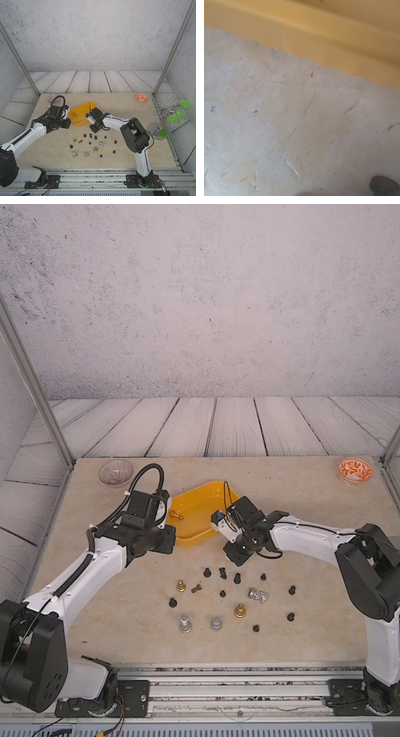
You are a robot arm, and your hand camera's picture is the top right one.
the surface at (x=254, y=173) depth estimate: 11.2 centimetres
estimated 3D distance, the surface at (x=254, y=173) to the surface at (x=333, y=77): 7.0 centimetres
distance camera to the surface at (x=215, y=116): 11.7 centimetres
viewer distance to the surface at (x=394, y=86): 10.9 centimetres
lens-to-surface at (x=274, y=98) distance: 11.6 centimetres
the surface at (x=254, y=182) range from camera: 11.2 centimetres
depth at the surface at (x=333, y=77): 11.5 centimetres
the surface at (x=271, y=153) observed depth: 11.3 centimetres
